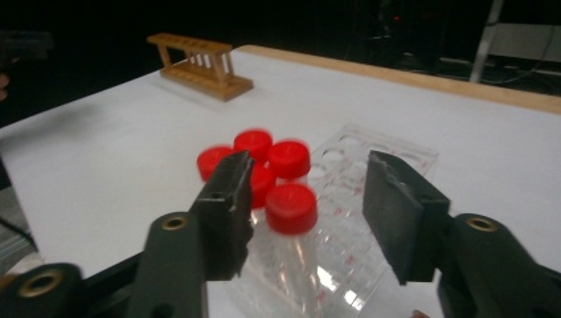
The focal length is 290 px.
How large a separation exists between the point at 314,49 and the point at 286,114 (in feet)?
4.655

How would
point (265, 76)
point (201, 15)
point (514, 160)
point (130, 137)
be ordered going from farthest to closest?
point (201, 15) → point (265, 76) → point (130, 137) → point (514, 160)

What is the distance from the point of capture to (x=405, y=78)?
0.523 m

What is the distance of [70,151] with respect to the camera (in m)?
0.417

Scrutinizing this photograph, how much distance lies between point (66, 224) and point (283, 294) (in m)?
0.274

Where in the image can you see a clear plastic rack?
(342, 207)

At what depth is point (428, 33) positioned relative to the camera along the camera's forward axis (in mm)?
1676

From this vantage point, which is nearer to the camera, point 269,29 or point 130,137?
point 130,137

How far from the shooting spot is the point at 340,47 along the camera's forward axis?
5.294 feet

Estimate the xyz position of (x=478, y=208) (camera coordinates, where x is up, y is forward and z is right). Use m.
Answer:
(-0.044, 0.252, 0.175)

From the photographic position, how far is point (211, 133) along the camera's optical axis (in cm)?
41.3

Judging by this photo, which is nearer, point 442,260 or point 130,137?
point 442,260

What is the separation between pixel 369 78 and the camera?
496mm

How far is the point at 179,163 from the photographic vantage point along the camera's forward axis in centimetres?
36.1

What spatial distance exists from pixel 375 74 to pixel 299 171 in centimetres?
48.2

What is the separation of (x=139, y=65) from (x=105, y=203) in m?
1.020

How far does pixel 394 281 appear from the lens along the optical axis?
0.209 metres

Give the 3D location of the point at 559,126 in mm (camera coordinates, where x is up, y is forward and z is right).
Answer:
(37, 328, 320)
